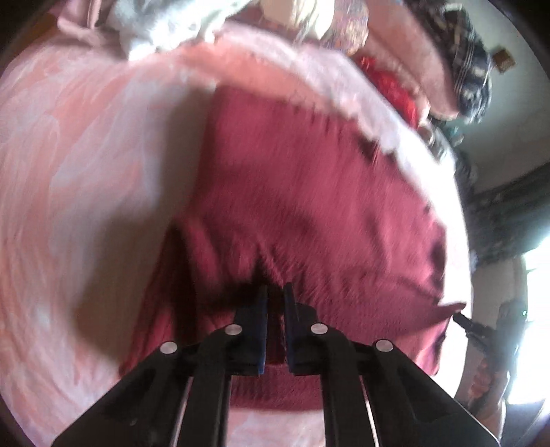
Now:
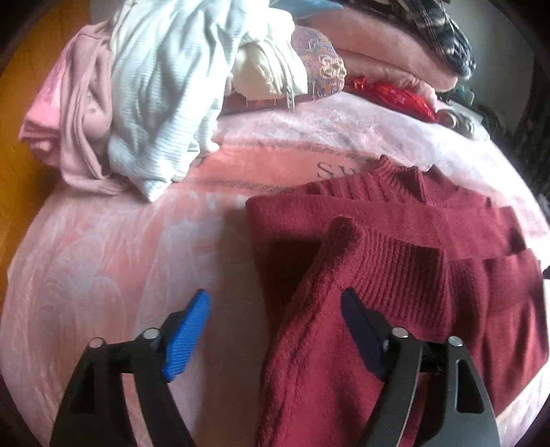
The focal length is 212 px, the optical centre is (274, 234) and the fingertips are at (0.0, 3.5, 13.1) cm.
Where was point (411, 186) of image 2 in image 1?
[366, 151]
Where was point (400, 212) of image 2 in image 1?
[349, 160]
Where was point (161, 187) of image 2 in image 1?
[145, 49]
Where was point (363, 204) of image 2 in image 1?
[320, 135]
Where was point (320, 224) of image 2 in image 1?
[276, 128]
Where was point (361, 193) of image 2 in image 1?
[321, 128]
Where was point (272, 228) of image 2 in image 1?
[232, 112]
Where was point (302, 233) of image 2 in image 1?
[258, 126]
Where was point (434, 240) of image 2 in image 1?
[369, 198]
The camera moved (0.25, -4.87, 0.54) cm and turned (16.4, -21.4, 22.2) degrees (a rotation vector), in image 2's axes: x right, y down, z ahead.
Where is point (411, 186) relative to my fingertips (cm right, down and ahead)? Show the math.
In image 1: (366, 151)
Lens distortion: too large to triangulate
Depth by eye ≈ 25.3 cm
Right of the camera ≈ 19.6 cm
Down from the camera ≈ -6.8 cm
Offset = (right, down, depth) - fingertips = (19.6, -6.8, 25.3) - (0.0, 3.5, 13.1) = (19.6, -10.3, 12.2) cm
Is that point where the fingertips would close? no
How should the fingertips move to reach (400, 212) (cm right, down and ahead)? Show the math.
In image 1: (349, 160)
Lens distortion: too large to triangulate
Depth by eye ≈ 21.7 cm
Right of the camera ≈ 14.9 cm
Down from the camera ≈ -2.5 cm
Offset = (right, down, depth) - fingertips = (14.9, -2.5, 21.7) - (0.0, 3.5, 13.1) = (14.9, -6.0, 8.6) cm
Is that point where the fingertips would close? no
